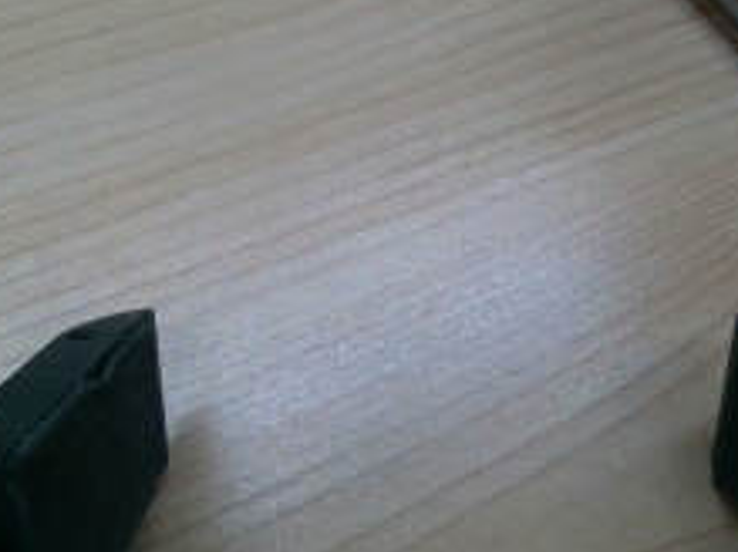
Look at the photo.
> Could you figure out which of pixel (32, 89) and pixel (443, 439) is farther away? Return JSON.
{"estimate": "pixel (32, 89)"}
> Need the closer of pixel (594, 48) and pixel (426, 250) to the camera. Return JSON.
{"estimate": "pixel (426, 250)"}
> depth from camera for pixel (732, 291)
[cm] A rough figure will do. Return JSON.
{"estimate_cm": 13}
